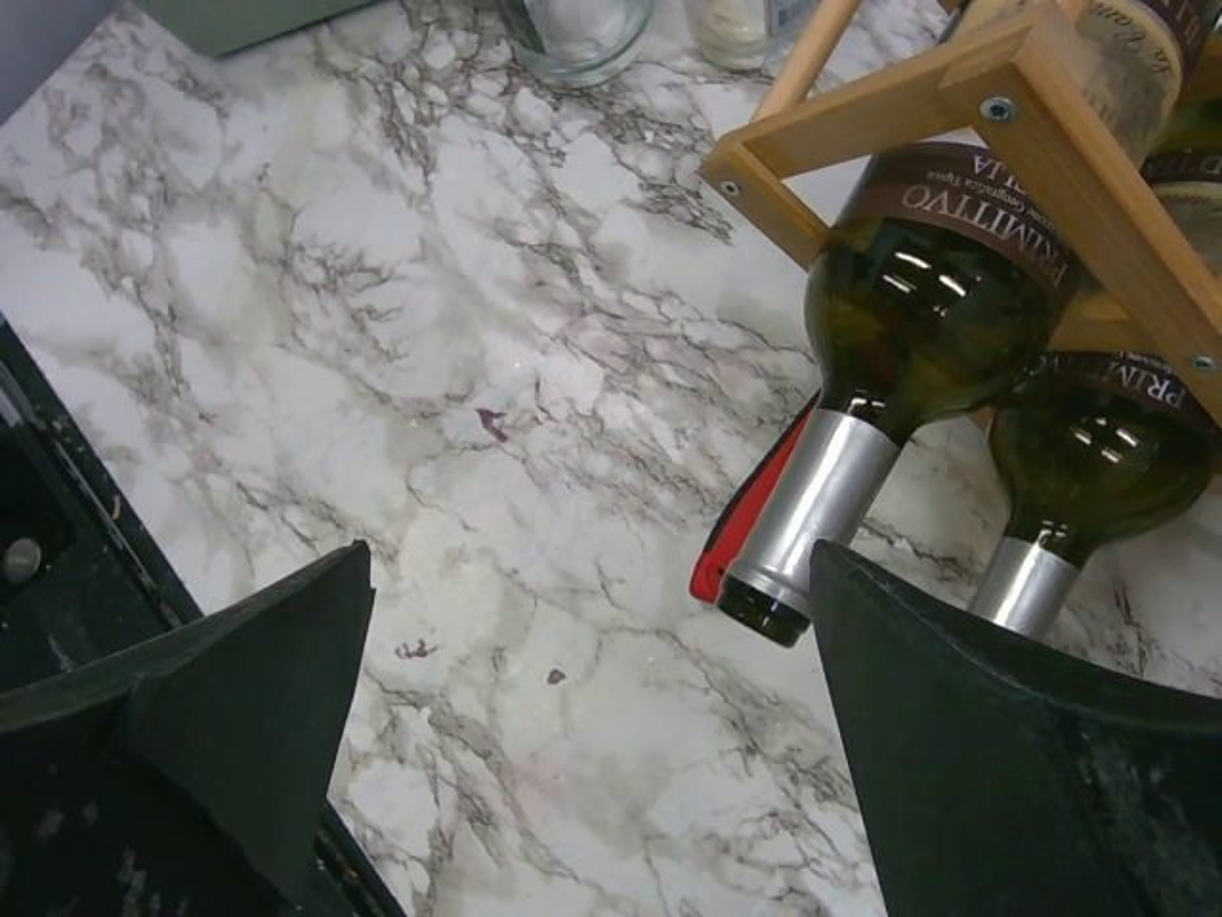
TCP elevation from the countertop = 0.24m
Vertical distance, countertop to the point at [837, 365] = 0.16m
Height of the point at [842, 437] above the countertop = 0.17m
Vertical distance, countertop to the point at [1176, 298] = 0.18m
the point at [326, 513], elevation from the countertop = 0.00m
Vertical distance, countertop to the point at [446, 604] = 0.00m
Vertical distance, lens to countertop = 0.39m
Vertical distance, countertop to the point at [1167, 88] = 0.17m
